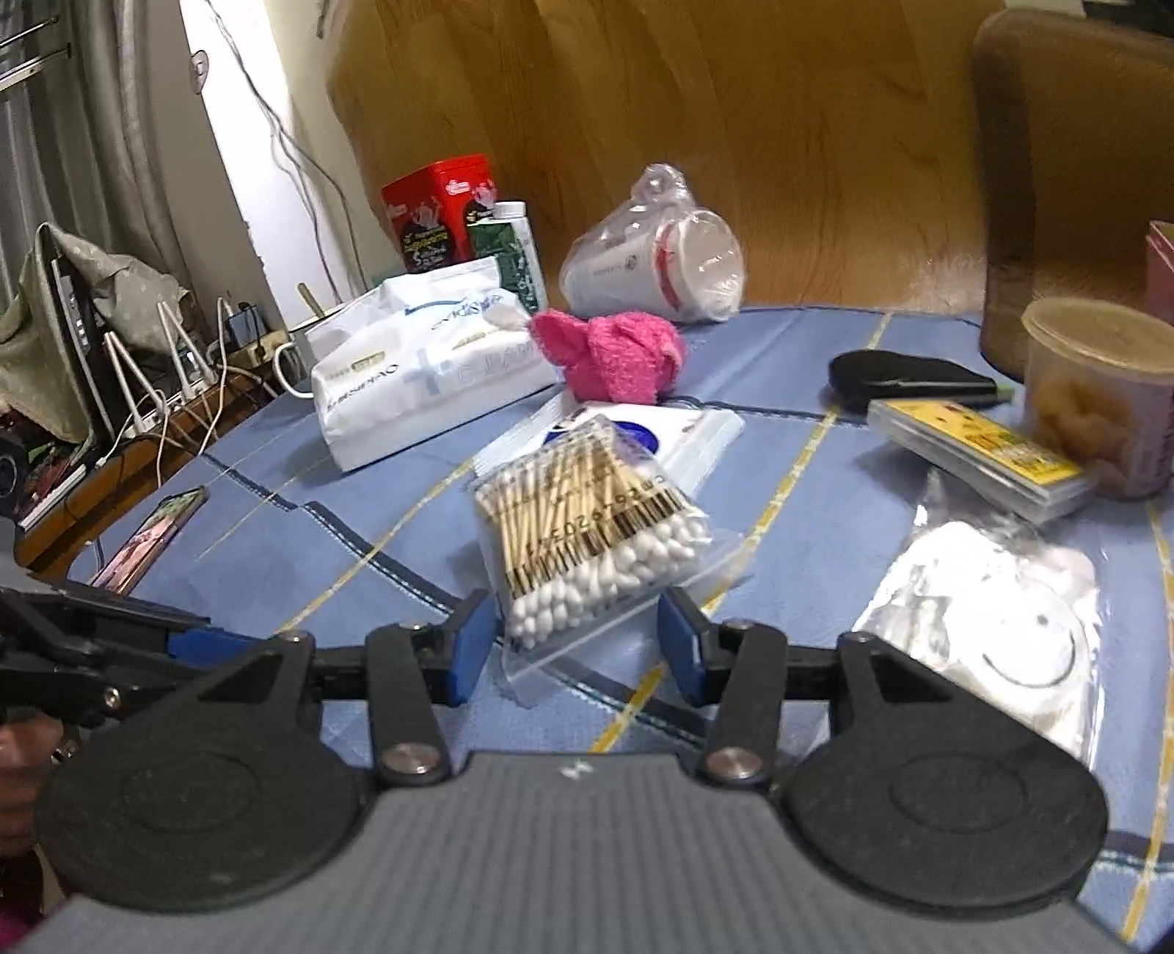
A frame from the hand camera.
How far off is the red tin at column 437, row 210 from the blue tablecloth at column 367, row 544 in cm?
35.3 cm

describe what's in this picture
A gripper reaches over a cluttered blue-covered table with a bag of cotton swabs, a white tissue pack, a pink fuzzy item, bagged cups, a red container and a lidded plastic tub.

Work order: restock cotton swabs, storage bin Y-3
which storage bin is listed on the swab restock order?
The order lists storage bin Y-3.

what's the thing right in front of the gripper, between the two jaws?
a clear bag of cotton swabs

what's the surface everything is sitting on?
A table covered with a blue cloth that has yellow and dark stripes.

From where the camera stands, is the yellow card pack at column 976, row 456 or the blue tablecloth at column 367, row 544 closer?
the yellow card pack

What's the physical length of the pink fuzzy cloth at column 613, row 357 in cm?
7.7 cm

